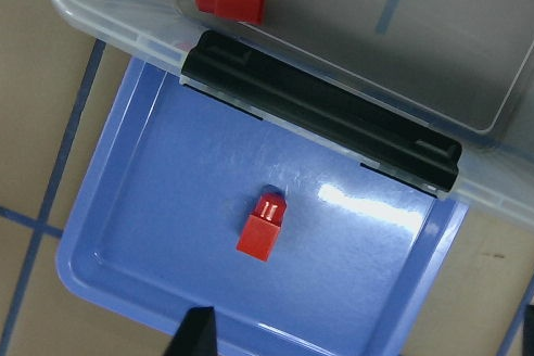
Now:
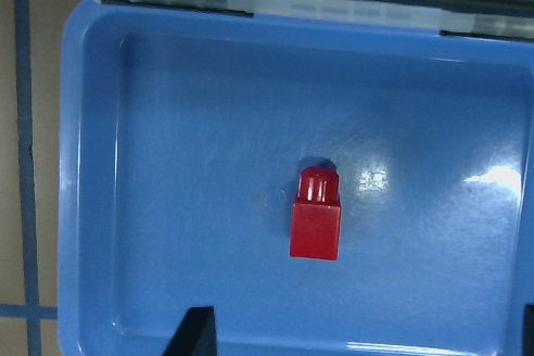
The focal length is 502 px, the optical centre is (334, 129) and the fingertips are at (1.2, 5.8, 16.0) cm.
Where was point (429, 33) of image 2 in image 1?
[354, 161]
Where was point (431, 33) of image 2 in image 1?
[355, 162]
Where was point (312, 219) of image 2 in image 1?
[259, 229]
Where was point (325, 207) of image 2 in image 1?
[269, 224]
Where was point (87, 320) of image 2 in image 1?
[80, 247]
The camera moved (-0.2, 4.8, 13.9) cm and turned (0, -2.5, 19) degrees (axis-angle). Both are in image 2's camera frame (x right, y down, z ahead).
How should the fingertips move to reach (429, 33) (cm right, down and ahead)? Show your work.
Match in image 1: (354, 161)
Lens distortion: small
Corrected for the turn = (354, 161) rotated by (0, 2.5, -19) degrees = (385, 149)
Disparity in y = 149 - 33 = 116 px
Pixels from centre = 149 - 129 = 20 px
Depth = (focal length × move down - pixels from centre × move ahead) / disparity = (502 × 4.8 - 20 × 13.9) / 116 = (2409.6 - 278) / 116 = 2131.6 / 116 = 18.4 cm
Right of the camera = (x - centre x) × depth / focal length = (429 - 334) × 18.4 / 502 = 3.5 cm
Down from the camera = (y - centre y) × depth / focal length = (33 - 129) × 18.4 / 502 = -3.5 cm
Offset = (right, down, depth) - fingertips = (3.5, -3.5, 18.4) - (1.2, 5.8, 16.0) = (2.3, -9.3, 2.4) cm
Between the fingers? no
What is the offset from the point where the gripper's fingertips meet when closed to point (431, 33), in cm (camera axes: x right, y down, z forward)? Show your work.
Match in image 1: (355, 162)
Lens distortion: small
Corrected for the turn = (355, 162) rotated by (0, 2.5, -19) degrees = (386, 150)
Disparity in y = 150 - 33 = 117 px
Pixels from centre = 150 - 129 = 21 px
Depth = (focal length × move down - pixels from centre × move ahead) / disparity = (502 × 4.8 - 21 × 13.9) / 117 = (2409.6 - 291.9) / 117 = 2117.7 / 117 = 18.1 cm
Right of the camera = (x - centre x) × depth / focal length = (431 - 334) × 18.1 / 502 = 3.5 cm
Down from the camera = (y - centre y) × depth / focal length = (33 - 129) × 18.1 / 502 = -3.5 cm
Offset = (right, down, depth) - fingertips = (3.5, -3.5, 18.1) - (1.2, 5.8, 16.0) = (2.3, -9.3, 2.1) cm
Between the fingers? no
